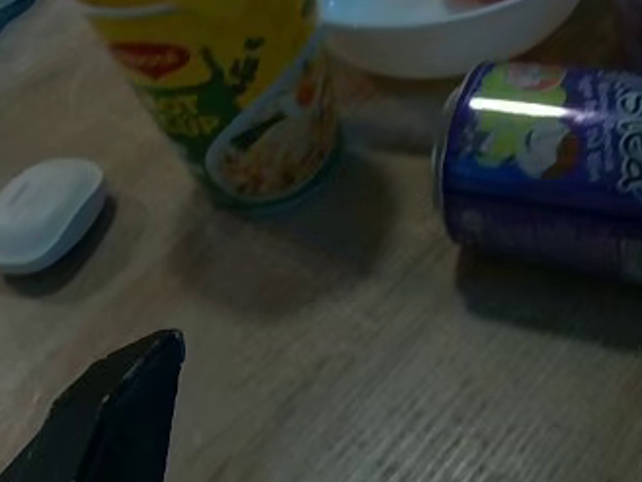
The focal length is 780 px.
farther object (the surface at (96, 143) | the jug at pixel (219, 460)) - No jug visible
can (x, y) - (637, 176)
